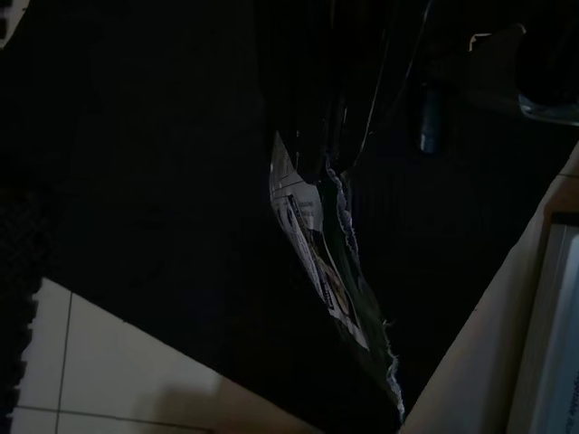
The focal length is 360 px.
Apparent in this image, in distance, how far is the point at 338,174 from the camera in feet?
0.315

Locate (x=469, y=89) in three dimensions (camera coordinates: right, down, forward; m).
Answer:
(0.239, -0.178, 0.475)

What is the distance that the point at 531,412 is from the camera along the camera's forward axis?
647 mm

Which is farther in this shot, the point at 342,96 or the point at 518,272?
the point at 518,272

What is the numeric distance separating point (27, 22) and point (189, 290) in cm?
53.5

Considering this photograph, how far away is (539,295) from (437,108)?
1.289 feet

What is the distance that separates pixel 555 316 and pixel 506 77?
461 mm

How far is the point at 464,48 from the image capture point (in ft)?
1.591

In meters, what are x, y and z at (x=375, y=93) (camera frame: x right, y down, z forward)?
(0.018, -0.026, 0.073)

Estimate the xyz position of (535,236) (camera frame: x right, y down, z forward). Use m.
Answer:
(0.470, 0.023, 0.685)

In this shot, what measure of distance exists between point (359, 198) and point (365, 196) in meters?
0.012

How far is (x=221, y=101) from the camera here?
2.071 feet

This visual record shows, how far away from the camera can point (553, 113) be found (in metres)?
0.350

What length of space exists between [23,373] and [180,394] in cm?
29.2

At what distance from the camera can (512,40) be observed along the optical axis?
37.2cm

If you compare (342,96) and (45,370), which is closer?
(342,96)

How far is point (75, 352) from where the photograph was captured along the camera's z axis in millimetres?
675

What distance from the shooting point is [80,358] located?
26.65 inches

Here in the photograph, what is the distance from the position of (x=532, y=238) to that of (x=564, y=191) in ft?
0.352

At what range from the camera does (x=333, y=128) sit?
0.263 ft
